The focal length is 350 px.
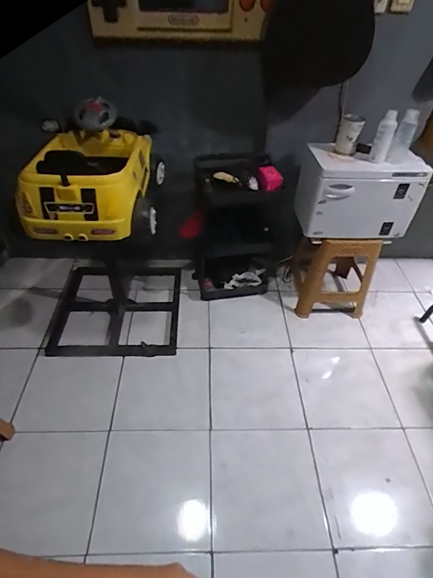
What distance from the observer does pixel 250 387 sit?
1536mm

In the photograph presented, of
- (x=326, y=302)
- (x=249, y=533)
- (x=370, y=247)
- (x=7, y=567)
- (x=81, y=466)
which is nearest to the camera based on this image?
(x=7, y=567)

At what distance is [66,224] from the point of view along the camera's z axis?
109.6 cm

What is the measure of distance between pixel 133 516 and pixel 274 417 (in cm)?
62.8

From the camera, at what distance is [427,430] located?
57.20 inches

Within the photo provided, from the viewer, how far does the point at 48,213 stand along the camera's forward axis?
1.069 meters

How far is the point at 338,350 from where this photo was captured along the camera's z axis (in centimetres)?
173.8

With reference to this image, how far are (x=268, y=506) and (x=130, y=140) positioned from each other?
1489mm

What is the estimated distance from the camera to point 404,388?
1.559 metres

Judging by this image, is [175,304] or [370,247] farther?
[175,304]

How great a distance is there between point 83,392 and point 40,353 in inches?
12.39

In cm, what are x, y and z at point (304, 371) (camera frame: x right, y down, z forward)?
(40.5, 37.7, 161.3)

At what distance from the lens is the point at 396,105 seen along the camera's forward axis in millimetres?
1580

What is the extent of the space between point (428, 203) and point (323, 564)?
5.934 ft

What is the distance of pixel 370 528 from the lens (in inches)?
47.88

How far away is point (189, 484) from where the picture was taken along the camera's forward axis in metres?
1.269

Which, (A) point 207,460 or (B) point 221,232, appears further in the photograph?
(B) point 221,232

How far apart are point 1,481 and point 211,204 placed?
4.256ft

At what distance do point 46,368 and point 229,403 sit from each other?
839 millimetres

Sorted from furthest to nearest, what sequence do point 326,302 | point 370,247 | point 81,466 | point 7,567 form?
point 326,302 > point 370,247 > point 81,466 > point 7,567

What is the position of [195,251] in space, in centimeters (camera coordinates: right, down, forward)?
(-10.5, -18.8, 175.1)

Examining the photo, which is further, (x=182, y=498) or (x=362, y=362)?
(x=362, y=362)

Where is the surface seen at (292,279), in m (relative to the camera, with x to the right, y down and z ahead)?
(0.462, -0.056, 2.140)
